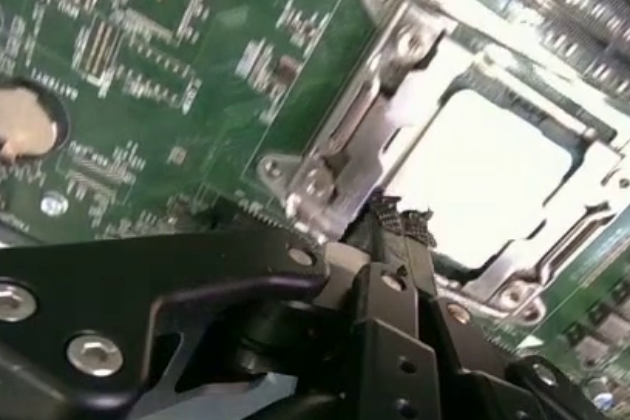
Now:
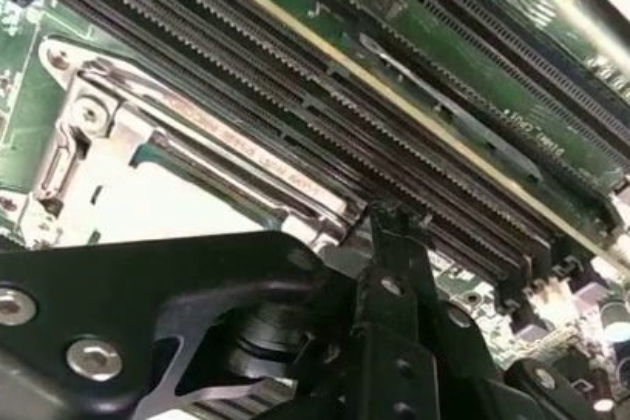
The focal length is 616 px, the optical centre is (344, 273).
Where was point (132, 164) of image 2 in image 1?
[441, 100]
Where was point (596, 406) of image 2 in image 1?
out of view
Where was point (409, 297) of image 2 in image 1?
on the gripper
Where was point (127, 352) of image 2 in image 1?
on the gripper
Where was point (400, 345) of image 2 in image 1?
on the gripper
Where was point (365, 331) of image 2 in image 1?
on the gripper
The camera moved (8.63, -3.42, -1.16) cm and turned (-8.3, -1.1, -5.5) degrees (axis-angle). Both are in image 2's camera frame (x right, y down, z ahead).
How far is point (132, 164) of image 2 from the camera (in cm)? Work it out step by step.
Same point in image 1: (441, 100)
Lens distortion: small
With the camera's turn undone = (441, 100) rotated by (8.3, 1.1, 5.5) degrees = (480, 10)
Shift in x = 480 − 132 = 348 px
Pixels from centre = 480 − 344 = 136 px
Depth = (focal length × move right − pixels from centre × move ahead) ÷ shift = (616 × 8.63 − 136 × (-1.16)) ÷ 348 = (5316.08 − (-157.76)) ÷ 348 = 5473.84 ÷ 348 = 15.7 cm
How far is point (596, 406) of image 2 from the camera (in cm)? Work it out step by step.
Same point in image 1: out of view, so can't triangulate
Depth by eye ≈ 18.5 cm
